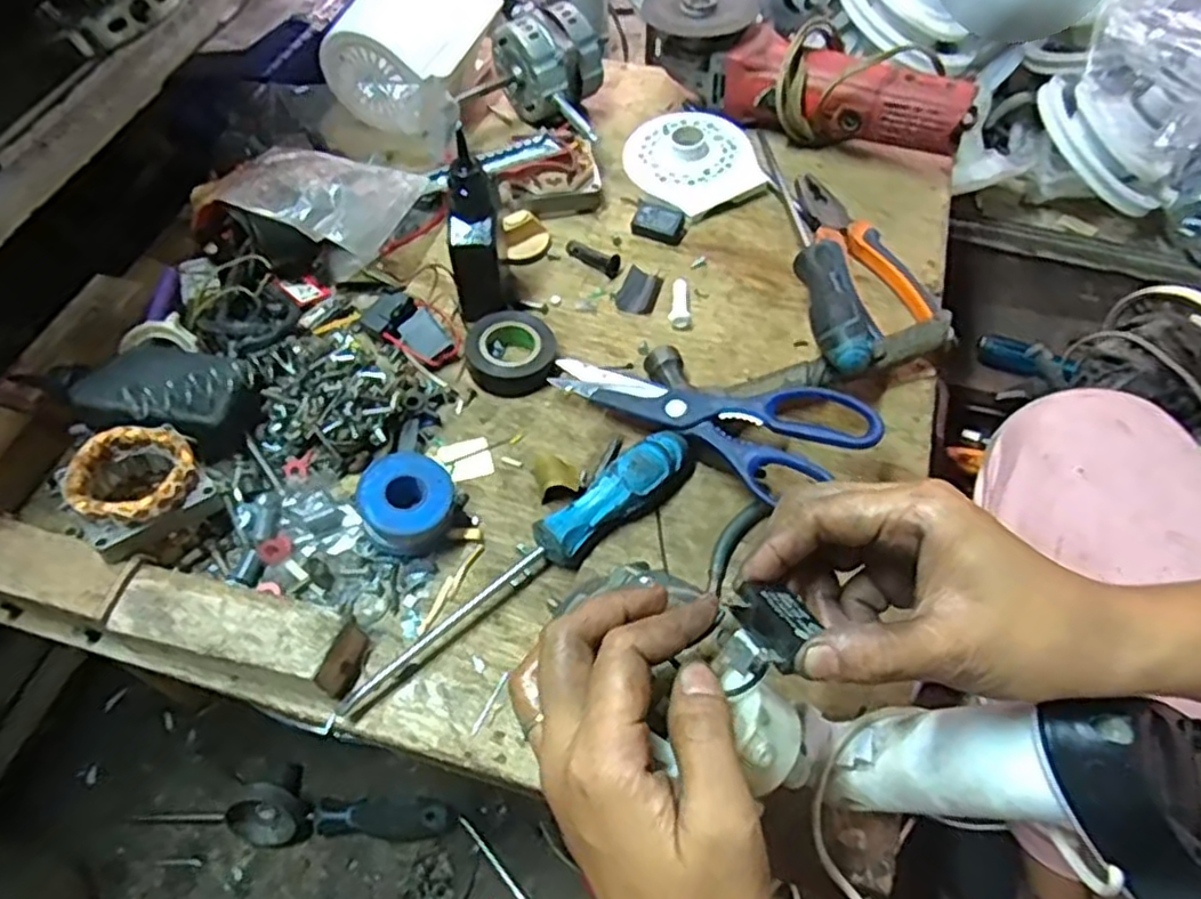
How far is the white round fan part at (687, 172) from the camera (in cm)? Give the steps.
Edges: (636, 186), (745, 132)
True size across the line of sight ≈ 10.3 cm
Size in pixels = √((745 - 636)² + (186 - 132)²) = 122 px
Focal length ≈ 790 px
Distance = focal length · true size / size in pixels = 790 · 10.3 / 122 = 66.7 cm
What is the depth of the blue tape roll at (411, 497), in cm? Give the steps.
Edges: (405, 451), (405, 555)
True size across the line of sight ≈ 6.2 cm
Size in pixels = 555 - 451 = 104 px
Distance = focal length · true size / size in pixels = 790 · 6.2 / 104 = 47.1 cm
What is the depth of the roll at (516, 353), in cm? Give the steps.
Edges: (464, 353), (557, 354)
True size across the line of sight ≈ 6.5 cm
Size in pixels = √((557 - 464)² + (354 - 353)²) = 93 px
Distance = focal length · true size / size in pixels = 790 · 6.5 / 93 = 55.2 cm
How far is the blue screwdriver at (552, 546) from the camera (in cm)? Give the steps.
Edges: (330, 731), (682, 437)
True size across the line of sight ≈ 26.8 cm
Size in pixels = √((682 - 330)² + (731 - 437)²) = 459 px
Distance = focal length · true size / size in pixels = 790 · 26.8 / 459 = 46.1 cm
